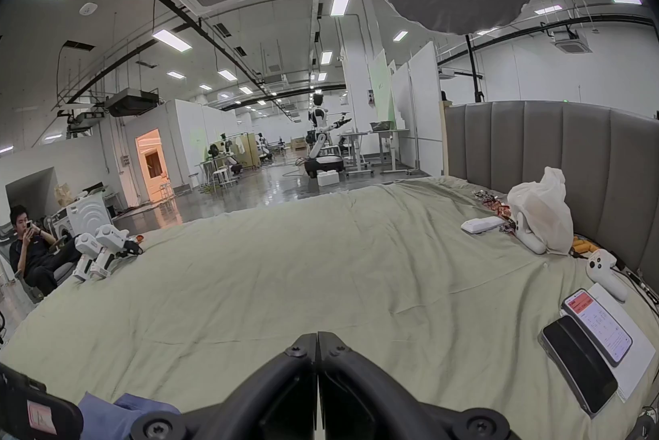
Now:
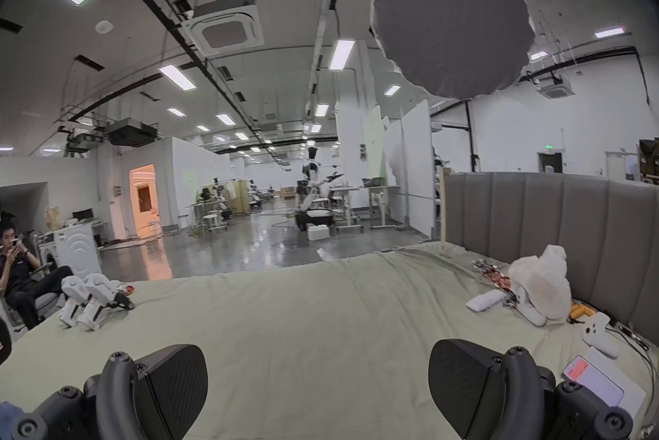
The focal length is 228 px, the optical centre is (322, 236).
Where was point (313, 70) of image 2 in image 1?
[314, 19]
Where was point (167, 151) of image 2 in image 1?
[170, 114]
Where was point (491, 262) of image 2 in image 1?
[492, 193]
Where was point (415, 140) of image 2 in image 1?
[422, 83]
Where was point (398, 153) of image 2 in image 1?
[406, 96]
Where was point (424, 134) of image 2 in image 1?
[431, 77]
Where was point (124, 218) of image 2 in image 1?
[135, 186]
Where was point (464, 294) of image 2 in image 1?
[460, 218]
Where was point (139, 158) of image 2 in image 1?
[143, 125]
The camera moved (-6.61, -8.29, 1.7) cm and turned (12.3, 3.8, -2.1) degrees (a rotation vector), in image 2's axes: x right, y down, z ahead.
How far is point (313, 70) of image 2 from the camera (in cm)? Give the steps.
Same point in image 1: (314, 19)
Lens distortion: too large to triangulate
Depth ≈ 512.6 cm
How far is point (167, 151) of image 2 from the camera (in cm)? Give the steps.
Same point in image 1: (170, 114)
Lens distortion: too large to triangulate
Depth ≈ 549.5 cm
